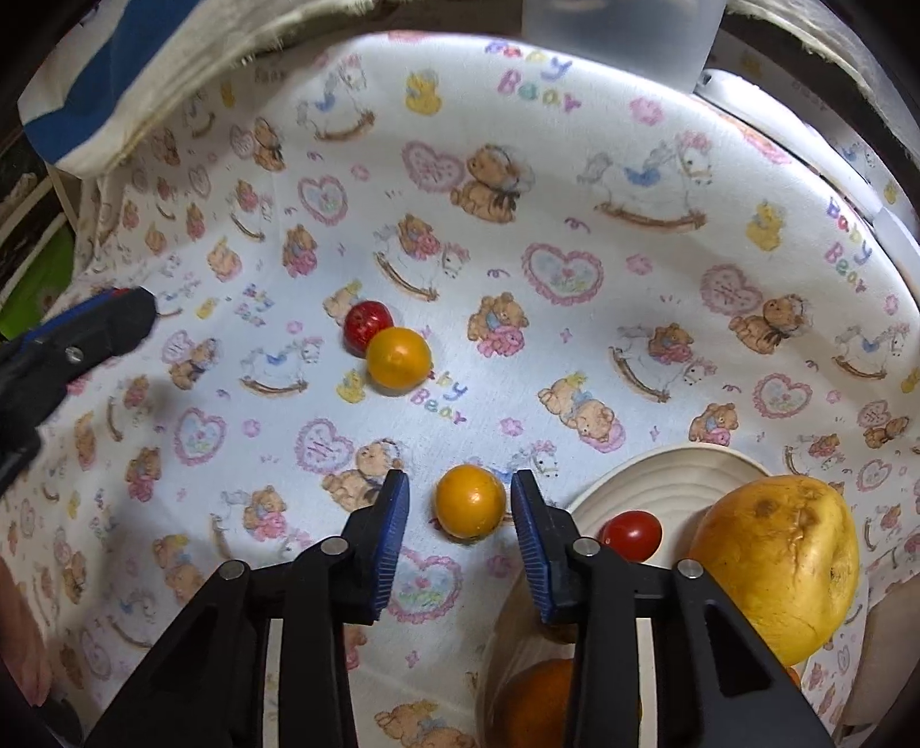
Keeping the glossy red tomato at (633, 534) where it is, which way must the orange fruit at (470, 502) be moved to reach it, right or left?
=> right
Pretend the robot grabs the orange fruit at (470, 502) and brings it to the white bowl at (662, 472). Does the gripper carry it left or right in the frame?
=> right
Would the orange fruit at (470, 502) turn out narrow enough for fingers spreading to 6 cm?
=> yep
